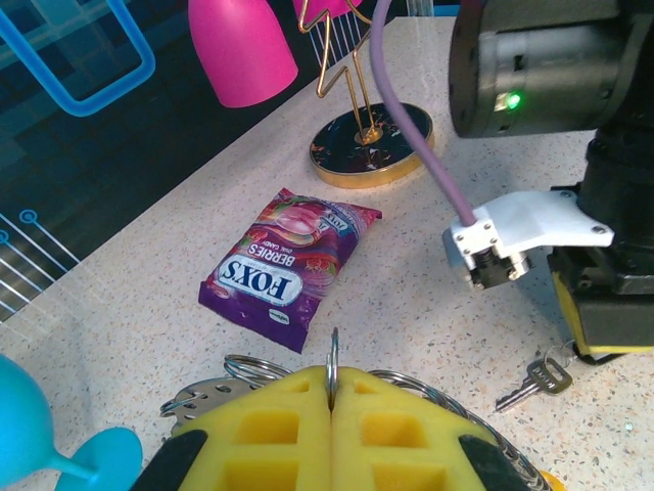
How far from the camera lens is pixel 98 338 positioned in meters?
0.421

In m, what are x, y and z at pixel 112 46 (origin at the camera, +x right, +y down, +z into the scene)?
(-0.259, -0.239, 0.476)

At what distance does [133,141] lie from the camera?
0.528 meters

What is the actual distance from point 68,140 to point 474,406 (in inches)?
20.43

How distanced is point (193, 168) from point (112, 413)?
366 millimetres

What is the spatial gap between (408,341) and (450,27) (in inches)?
23.92

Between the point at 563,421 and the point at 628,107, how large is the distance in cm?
18.9

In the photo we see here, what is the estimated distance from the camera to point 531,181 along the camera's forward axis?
39.0cm

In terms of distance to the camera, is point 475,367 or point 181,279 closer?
point 475,367

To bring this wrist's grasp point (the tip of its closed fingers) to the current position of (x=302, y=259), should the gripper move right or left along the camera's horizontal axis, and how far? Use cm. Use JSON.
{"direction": "left", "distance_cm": 2.3}

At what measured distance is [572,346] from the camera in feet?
0.903

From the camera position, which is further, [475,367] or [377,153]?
[377,153]

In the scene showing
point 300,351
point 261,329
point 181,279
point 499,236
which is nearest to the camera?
point 499,236

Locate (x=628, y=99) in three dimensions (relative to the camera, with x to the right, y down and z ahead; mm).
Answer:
(123, -59, 161)

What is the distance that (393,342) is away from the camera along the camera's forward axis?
0.318m

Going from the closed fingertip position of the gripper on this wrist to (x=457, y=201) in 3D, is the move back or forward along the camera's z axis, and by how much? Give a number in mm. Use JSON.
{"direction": "forward", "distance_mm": 101}

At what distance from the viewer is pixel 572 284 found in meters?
0.217

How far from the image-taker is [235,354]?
0.364m

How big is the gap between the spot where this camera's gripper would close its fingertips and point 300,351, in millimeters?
250

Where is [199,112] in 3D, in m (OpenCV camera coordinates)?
(-0.186, -0.194, 0.578)

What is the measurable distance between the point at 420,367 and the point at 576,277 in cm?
13.0

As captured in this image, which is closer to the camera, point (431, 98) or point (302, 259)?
point (302, 259)

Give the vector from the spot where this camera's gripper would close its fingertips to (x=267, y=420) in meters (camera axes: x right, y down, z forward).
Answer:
(-0.012, -0.002, -0.020)

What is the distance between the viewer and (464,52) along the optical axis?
169 mm

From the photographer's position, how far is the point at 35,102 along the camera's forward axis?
44.2cm

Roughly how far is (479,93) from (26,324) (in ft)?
1.808

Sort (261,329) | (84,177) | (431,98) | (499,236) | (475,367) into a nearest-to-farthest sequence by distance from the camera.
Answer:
(499,236)
(475,367)
(261,329)
(84,177)
(431,98)
